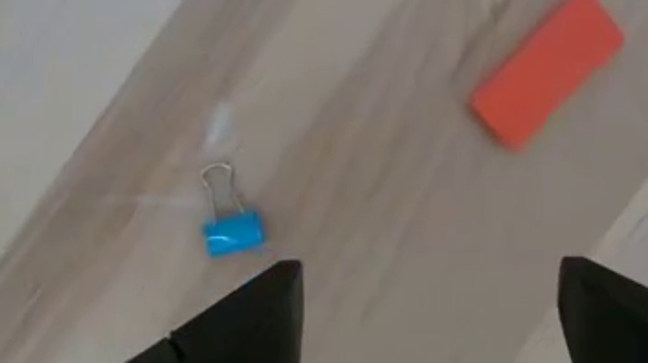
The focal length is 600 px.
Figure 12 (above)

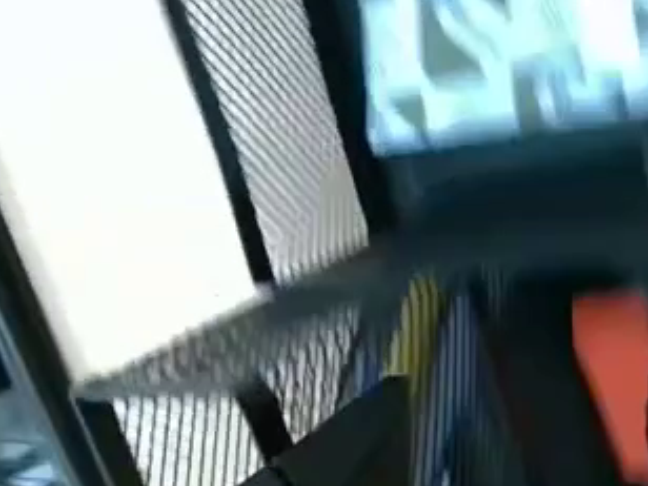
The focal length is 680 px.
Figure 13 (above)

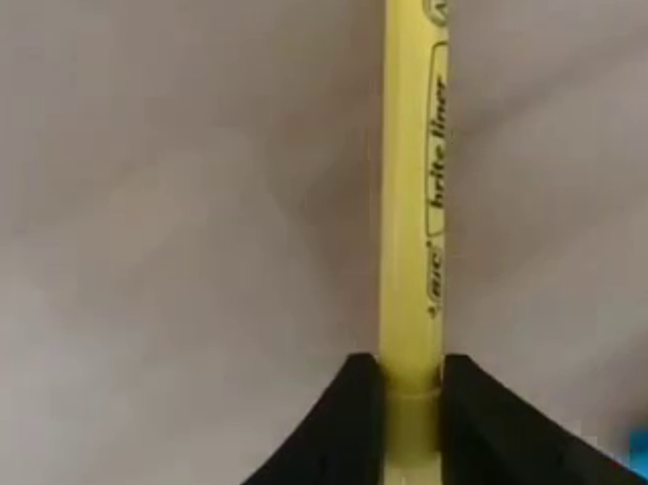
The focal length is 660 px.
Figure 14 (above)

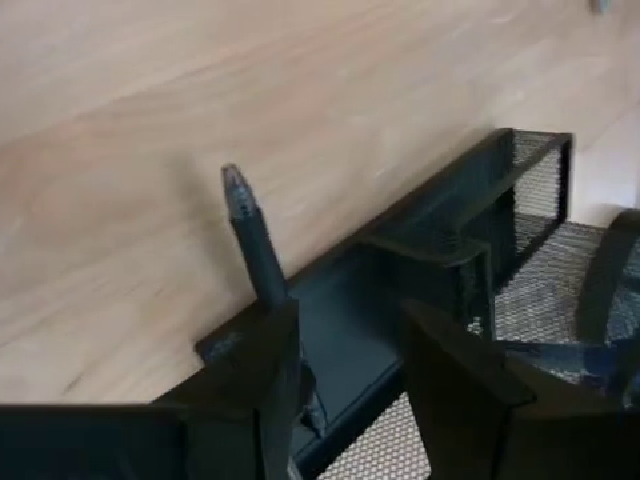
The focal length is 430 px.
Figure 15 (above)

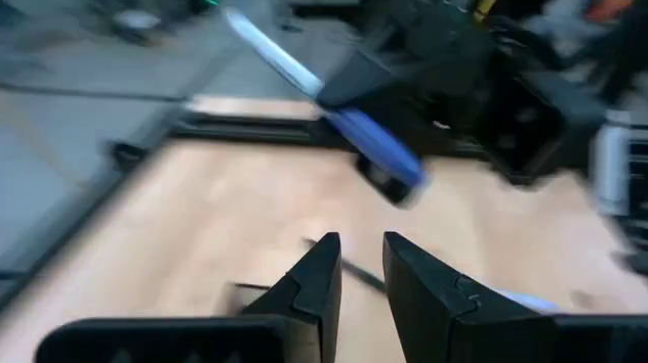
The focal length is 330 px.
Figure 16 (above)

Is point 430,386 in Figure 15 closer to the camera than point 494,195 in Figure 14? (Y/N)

Y

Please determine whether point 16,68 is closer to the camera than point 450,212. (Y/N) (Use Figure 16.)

N

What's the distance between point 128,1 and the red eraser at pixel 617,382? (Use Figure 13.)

about 8.3 in

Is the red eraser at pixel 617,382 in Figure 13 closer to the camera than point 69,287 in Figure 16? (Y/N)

Y

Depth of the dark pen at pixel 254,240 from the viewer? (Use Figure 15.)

about 5.4 in

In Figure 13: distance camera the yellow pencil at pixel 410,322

about 5.8 in

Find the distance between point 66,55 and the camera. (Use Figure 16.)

about 138.1 in

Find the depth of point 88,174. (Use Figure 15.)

about 4.5 in

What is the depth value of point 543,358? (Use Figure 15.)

about 7.4 in

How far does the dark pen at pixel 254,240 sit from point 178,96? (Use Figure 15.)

about 1.9 in

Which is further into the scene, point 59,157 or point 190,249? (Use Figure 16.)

point 59,157

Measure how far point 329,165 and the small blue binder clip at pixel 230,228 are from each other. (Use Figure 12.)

about 1.3 in

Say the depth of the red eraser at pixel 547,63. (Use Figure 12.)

about 6.3 in

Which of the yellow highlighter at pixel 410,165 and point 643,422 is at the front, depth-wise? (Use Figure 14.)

the yellow highlighter at pixel 410,165

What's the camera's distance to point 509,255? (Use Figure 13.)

about 5.3 in

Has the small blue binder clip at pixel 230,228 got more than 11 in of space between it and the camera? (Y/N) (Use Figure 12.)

N

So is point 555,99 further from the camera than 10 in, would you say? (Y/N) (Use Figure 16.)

N

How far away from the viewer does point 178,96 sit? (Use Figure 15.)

about 5.0 in

